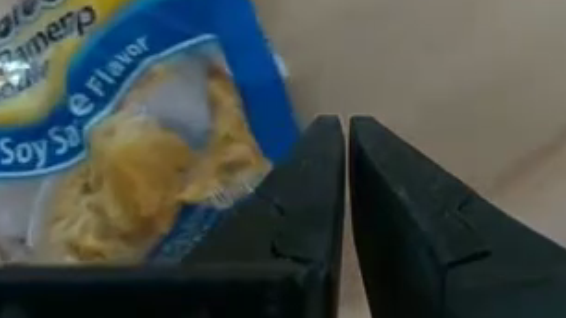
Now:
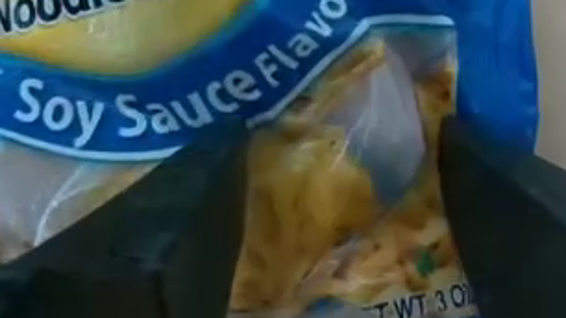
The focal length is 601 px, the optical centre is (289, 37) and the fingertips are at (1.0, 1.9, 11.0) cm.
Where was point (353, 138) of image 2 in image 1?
[156, 116]
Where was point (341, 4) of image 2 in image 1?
[137, 47]
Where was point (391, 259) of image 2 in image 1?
[211, 173]
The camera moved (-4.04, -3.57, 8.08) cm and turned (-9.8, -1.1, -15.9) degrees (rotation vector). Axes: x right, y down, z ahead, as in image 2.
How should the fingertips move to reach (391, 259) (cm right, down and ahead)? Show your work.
In image 1: (211, 173)
Lens distortion: small
Without the rotation = (211, 173) rotated by (9.8, 1.1, 15.9) degrees = (205, 45)
Parallax in y = 45 - 259 = -214 px
Pixels from centre = 45 - 37 = 8 px
Depth = (focal length · move down - pixels from centre · move ahead) / parallax = (601 · (-3.57) - 8 · 8.08) / (-214) = (-2145.57 - 64.64) / (-214) = -2210.21 / (-214) = 10.3 cm
Right of the camera = (x - centre x) · depth / focal length = (391 - 289) · 10.3 / 601 = 1.7 cm
Down from the camera = (y - centre y) · depth / focal length = (259 - 37) · 10.3 / 601 = 3.8 cm
From the fingertips = (right, down, depth) - fingertips = (1.7, 3.8, 10.3) - (1.0, 1.9, 11.0) = (0.7, 1.9, -0.7) cm
Between the fingers? maybe
